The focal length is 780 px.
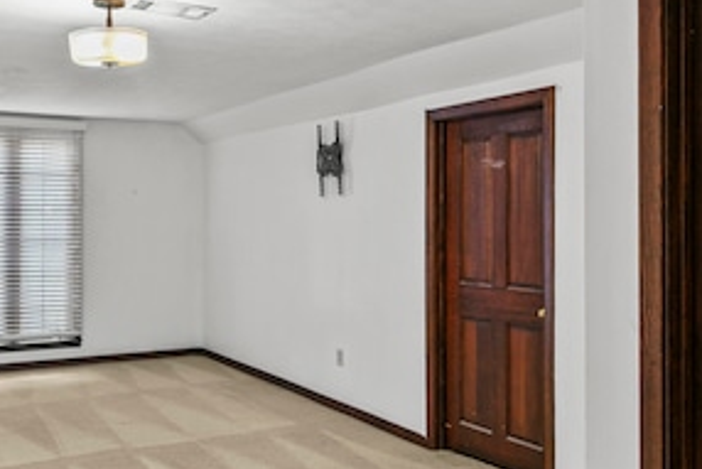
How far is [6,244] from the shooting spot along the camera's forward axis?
6.54m

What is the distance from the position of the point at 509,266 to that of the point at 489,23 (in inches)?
54.6

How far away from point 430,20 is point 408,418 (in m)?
2.50

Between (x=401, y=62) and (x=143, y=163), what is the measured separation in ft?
12.0

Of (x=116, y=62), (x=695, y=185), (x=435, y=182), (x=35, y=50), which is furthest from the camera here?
(x=435, y=182)

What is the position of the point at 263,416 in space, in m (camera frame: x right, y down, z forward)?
(-0.62, 1.26, 5.39)

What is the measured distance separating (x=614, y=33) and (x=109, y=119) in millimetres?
5730

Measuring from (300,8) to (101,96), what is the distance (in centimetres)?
286

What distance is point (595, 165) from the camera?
2.20 meters

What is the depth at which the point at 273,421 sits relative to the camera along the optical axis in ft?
17.3

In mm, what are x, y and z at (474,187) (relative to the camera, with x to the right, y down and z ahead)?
(691, -274, 4653)

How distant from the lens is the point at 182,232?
25.0ft

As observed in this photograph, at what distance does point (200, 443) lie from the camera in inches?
185

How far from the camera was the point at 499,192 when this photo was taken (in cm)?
451

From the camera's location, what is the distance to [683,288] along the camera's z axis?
206 cm

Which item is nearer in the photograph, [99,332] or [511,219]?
[511,219]

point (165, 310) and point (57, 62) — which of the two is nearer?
point (57, 62)

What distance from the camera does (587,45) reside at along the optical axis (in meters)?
2.22

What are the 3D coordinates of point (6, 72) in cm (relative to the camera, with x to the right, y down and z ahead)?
(-218, -103, 462)

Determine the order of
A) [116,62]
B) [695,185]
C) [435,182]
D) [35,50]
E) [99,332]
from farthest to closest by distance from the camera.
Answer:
1. [99,332]
2. [435,182]
3. [35,50]
4. [116,62]
5. [695,185]

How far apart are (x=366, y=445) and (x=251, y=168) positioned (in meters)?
2.91

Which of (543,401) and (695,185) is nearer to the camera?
(695,185)

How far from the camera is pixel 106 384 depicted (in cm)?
621
